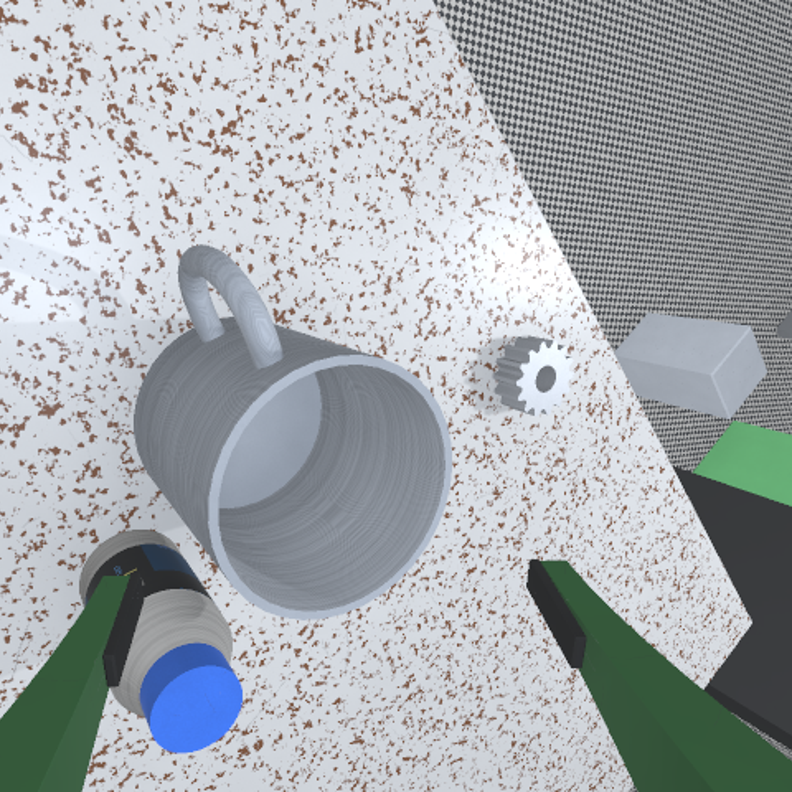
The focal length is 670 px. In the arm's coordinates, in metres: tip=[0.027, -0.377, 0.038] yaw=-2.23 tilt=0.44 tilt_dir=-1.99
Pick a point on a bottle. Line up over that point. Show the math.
Bottle: pixel (170, 644)
Going straight down, the gripper lands at: (173, 425)
Gap right in the picture ≈ -0.024 m
Gap up in the picture ≈ -0.050 m
Picture right, in the arm's axes = (cos(yaw), sin(yaw)) = (cos(-2.23), sin(-2.23)) = (-0.612, -0.790)
Picture up, in the arm's axes = (-sin(yaw), cos(yaw)) = (0.790, -0.612)
Move = gap right * picture right + gap up * picture up = -0.024 * (-0.612, -0.790) + (-0.050) * (0.790, -0.612) = (-0.025, 0.050) m
Target = tip + move = (0.027, -0.377) + (-0.025, 0.050) = (0.002, -0.327) m
Length of the move = sqrt((-0.025)^2 + 0.050^2) = 0.056 m
Lined up to begin with (within 0.02 m)? 0.056 >= 0.02, so no
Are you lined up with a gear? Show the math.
Gear: pixel (523, 372)
Going straight down, the gripper lands at: (173, 425)
Gap right in the picture ≈ 0.178 m
Gap up in the picture ≈ 0.004 m
Picture right, in the arm's axes = (cos(yaw), sin(yaw)) = (cos(-2.23), sin(-2.23)) = (-0.612, -0.790)
Picture up, in the arm's axes = (-sin(yaw), cos(yaw)) = (0.790, -0.612)
Move = gap right * picture right + gap up * picture up = 0.178 * (-0.612, -0.790) + 0.004 * (0.790, -0.612) = (-0.106, -0.143) m
Target = tip + move = (0.027, -0.377) + (-0.106, -0.143) = (-0.079, -0.520) m
Length of the move = sqrt((-0.106)^2 + (-0.143)^2) = 0.178 m
Lined up (within 0.02 m)? 0.178 >= 0.02, so no
